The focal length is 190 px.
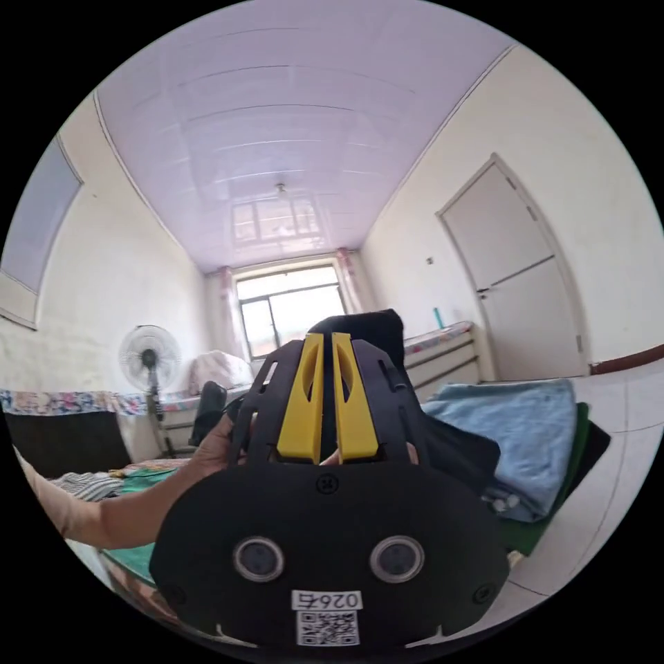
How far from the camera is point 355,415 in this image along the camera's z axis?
72 millimetres

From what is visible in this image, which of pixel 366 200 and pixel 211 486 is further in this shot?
pixel 366 200

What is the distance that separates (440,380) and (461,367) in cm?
53.5

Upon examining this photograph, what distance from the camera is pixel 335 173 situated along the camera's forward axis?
8.606 ft

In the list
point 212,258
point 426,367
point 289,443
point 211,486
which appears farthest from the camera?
point 212,258

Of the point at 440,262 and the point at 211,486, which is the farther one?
the point at 440,262

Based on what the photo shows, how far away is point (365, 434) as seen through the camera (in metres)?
0.07

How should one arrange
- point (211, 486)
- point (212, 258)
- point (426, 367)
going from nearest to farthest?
point (211, 486) → point (426, 367) → point (212, 258)

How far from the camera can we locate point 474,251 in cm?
231.3

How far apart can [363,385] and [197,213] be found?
4.10 m

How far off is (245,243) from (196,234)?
1.12 meters

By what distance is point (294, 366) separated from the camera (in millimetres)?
93

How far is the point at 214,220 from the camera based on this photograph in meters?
2.84

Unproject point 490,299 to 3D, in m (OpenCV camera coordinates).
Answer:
(2.370, -0.580, 2.331)

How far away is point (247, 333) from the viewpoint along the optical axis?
4.65m

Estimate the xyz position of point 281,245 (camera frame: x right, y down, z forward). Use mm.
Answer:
(-1238, -2216, 4268)

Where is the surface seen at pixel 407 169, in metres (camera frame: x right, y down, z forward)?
(1.400, -3.168, 2.686)

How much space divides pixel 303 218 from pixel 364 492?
440.5 cm

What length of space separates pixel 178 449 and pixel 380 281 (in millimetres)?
5201

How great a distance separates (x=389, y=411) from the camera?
0.07 meters

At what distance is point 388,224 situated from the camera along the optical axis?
152.24 inches

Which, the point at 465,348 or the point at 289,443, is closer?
the point at 289,443

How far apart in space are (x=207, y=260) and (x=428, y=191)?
16.137 feet
